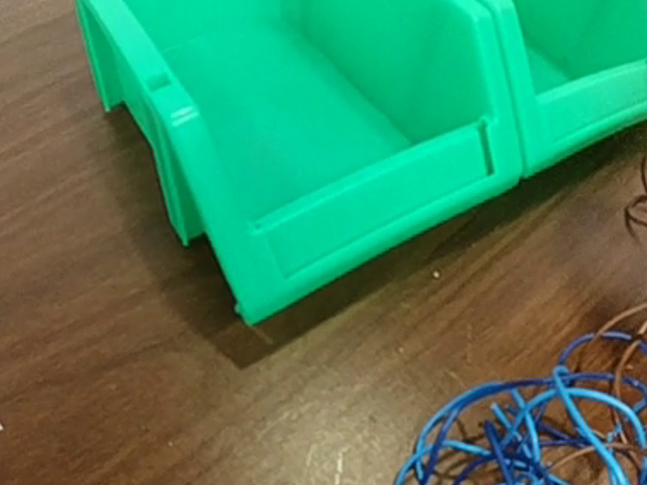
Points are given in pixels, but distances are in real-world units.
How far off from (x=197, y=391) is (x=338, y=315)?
5.8 centimetres

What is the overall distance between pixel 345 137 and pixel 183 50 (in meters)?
0.101

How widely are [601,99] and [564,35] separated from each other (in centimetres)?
8.1

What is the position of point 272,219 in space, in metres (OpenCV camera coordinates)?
(-0.015, -0.007, 0.173)

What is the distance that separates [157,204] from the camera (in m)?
0.230

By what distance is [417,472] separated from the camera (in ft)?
0.576

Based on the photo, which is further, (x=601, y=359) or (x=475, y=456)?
(x=601, y=359)

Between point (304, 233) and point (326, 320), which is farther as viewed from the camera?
point (326, 320)

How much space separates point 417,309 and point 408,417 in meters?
0.042

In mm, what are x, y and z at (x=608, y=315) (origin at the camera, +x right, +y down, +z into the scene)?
(118, 27, 216)

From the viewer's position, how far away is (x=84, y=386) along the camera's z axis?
0.184 metres

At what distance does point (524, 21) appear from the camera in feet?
1.014

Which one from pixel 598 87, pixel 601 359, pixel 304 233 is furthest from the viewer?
pixel 598 87

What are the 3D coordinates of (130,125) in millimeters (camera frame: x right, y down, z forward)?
(-89, -56, 255)

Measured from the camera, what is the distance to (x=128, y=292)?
206 mm

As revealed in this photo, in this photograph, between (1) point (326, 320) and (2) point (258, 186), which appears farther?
(2) point (258, 186)

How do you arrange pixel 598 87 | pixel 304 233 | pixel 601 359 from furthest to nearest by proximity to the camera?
1. pixel 598 87
2. pixel 601 359
3. pixel 304 233

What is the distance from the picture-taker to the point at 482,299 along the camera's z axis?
21.5 centimetres

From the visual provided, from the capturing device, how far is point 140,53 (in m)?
0.164

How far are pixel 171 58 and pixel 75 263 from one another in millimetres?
122

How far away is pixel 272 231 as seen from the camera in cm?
17.1

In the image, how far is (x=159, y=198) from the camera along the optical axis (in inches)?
9.11

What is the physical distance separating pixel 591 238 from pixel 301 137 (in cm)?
13.6
